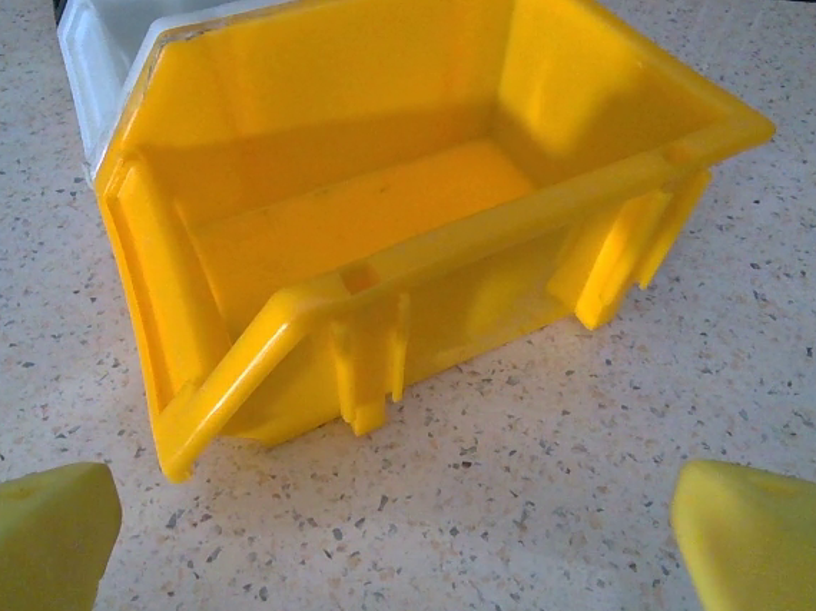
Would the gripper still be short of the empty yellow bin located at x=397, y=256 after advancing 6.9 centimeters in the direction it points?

no

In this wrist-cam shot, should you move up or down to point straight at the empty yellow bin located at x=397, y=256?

up

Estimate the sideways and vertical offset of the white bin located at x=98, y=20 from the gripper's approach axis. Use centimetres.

left 13.5 centimeters, up 6.8 centimeters

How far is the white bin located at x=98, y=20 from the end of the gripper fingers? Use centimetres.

26.2 centimeters

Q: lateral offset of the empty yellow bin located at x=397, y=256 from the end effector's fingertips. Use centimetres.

right 0.1 centimeters

